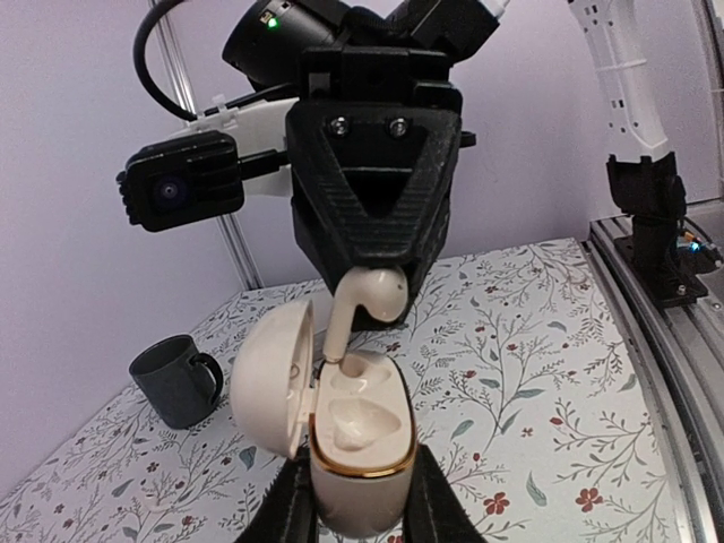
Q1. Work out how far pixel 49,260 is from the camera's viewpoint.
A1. about 46.9cm

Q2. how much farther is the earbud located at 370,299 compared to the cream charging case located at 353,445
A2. about 2.2cm

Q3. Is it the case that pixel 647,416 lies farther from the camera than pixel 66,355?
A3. nope

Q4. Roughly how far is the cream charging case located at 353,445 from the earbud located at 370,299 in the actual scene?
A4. about 3.6cm

